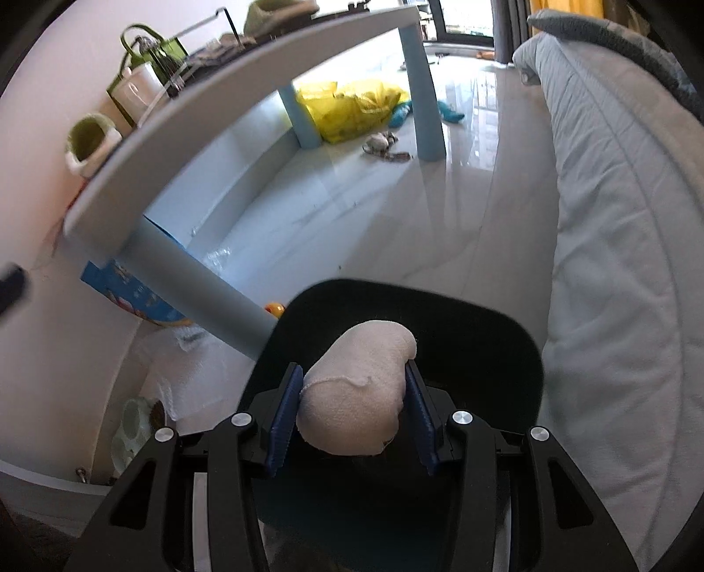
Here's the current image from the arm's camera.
dist the spot at pixel <507, 278> to the spot at pixel <391, 261> (meters)? Tell me briefly. -> 0.241 meters or so.
Measured from the camera, is the spot at pixel <347, 419> farther than the spot at pixel <507, 278>? -> No
how far away is the spot at pixel <140, 185> from the spot at pixel <416, 201>
(Unit: meters) Tell me briefly. -> 0.589 meters
depth from camera for the spot at pixel <140, 185>
(Unit: meters) Tell me briefly. -> Somewhere near 0.133 meters.
In this picture, how far from the camera is the spot at pixel <416, 201> (meters)? Tell me briefly. -> The spot at pixel <416, 201> sits about 0.613 meters away.
Depth of the spot at pixel <277, 304> from the viewer (meters)? Tell me briefly. -> Maybe 0.572 meters.
Give me the range from the camera to the spot at pixel <309, 306>. (Unit: meters) Tell me briefly. -> About 0.237 meters from the camera.
In this photo, does the spot at pixel <391, 261> lie less than 0.9 meters from the point the shot was taken from? -> Yes
